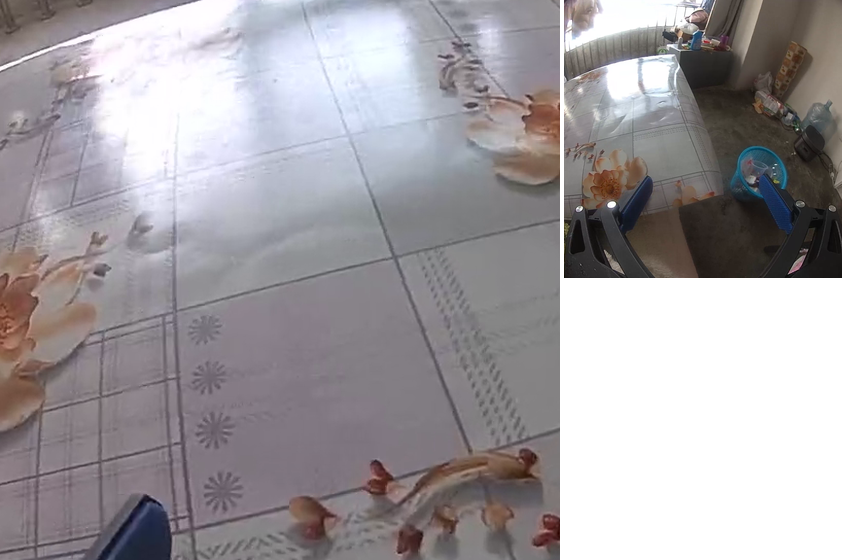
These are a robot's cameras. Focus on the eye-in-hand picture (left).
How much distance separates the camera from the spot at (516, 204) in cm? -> Roughly 28.0 cm
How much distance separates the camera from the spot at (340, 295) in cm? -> Roughly 26.2 cm
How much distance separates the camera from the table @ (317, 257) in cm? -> Roughly 27.9 cm
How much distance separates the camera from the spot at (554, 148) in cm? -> Roughly 30.4 cm
